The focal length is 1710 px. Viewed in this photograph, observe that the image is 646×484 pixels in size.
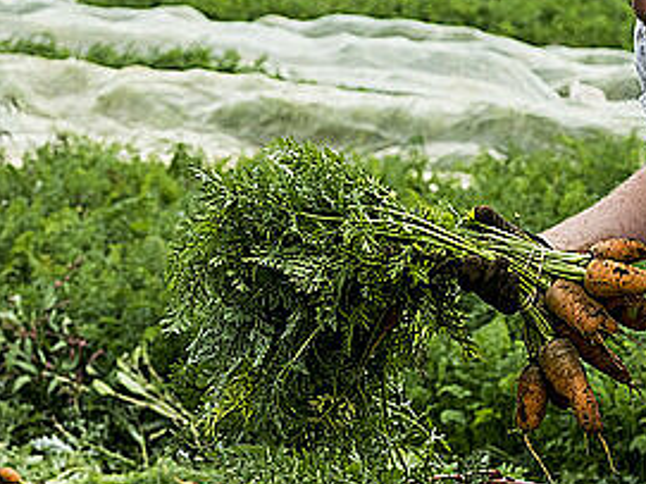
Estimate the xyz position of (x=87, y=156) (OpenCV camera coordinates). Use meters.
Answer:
(-1.26, -0.46, 9.14)

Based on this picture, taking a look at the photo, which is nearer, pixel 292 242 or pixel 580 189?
pixel 292 242

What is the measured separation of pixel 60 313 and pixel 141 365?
0.46 m

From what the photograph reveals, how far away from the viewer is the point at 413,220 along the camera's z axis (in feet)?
9.21

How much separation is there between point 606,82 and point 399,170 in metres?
3.76

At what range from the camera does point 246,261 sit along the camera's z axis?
9.06ft

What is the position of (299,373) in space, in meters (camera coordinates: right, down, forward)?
(-0.04, 0.21, 2.78)

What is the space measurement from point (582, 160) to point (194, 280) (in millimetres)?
5959

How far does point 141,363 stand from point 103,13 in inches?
341

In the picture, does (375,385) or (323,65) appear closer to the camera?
(375,385)

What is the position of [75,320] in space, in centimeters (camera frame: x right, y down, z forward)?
(-95, 30, 659)

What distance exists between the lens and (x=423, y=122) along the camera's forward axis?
34.0ft

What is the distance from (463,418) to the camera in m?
5.33

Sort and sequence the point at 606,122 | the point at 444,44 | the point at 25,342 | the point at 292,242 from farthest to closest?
the point at 444,44
the point at 606,122
the point at 25,342
the point at 292,242

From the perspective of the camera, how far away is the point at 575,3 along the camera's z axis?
1545 centimetres

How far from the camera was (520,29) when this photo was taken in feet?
47.8

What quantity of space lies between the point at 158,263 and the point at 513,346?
1.65 m

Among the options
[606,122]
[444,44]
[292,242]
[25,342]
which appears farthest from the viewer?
[444,44]

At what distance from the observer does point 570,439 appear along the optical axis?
5.23 metres

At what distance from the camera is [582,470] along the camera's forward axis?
524 cm

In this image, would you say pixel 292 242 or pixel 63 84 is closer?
pixel 292 242

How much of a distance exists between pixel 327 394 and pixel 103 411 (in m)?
3.66

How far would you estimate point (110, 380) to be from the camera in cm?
630
